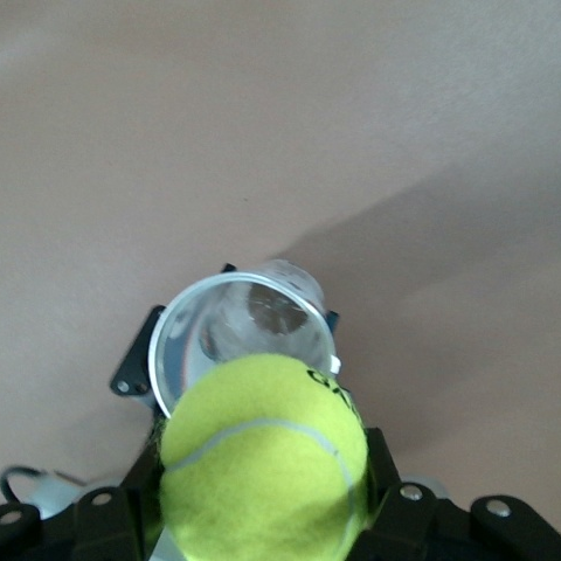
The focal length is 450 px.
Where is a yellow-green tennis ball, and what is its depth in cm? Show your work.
Pixel: (265, 450)
Endpoints: (161, 457), (366, 457)
Apparent size = 366 - 161 = 205 px
Physical size ≈ 5.7 cm
Depth = focal length * physical size / apparent size = 450 * 5.7 / 205 = 12.5 cm
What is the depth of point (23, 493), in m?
0.440
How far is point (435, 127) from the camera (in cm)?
35.6
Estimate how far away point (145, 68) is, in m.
0.363
